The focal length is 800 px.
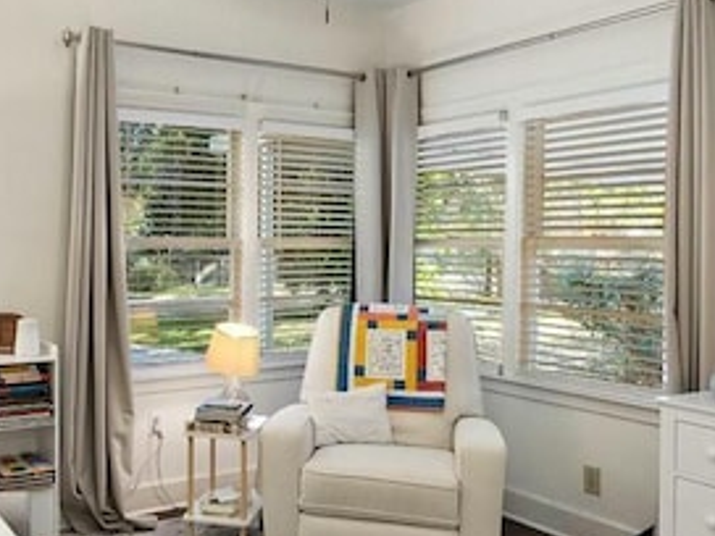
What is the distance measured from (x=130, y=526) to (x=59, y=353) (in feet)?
2.72

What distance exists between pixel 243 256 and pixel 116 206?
0.82 metres

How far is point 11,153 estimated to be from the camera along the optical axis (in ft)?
10.7

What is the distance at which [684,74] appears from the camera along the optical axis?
3.12 metres

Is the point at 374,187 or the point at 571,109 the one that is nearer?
the point at 571,109

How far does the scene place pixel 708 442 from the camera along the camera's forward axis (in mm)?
2696

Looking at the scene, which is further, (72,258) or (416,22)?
(416,22)

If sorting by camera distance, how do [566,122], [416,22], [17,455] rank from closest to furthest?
1. [17,455]
2. [566,122]
3. [416,22]

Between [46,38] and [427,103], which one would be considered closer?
[46,38]

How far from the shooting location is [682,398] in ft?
9.36

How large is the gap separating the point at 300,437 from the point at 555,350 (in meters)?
1.35

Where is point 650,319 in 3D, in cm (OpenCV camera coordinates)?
(115, 20, 343)

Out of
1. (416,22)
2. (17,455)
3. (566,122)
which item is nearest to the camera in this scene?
(17,455)

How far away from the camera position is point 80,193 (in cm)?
332

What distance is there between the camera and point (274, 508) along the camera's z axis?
3003 mm

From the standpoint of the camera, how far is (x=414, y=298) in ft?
14.4

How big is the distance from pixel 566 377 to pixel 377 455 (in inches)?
42.3

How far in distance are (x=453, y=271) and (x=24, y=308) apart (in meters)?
2.15

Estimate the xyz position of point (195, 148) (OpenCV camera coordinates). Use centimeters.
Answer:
(-82, -60, 387)

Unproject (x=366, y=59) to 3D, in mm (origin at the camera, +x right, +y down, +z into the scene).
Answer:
(27, -1174, 4487)

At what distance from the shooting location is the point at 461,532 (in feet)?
9.59

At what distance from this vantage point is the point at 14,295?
328cm

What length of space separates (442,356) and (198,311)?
1.24m
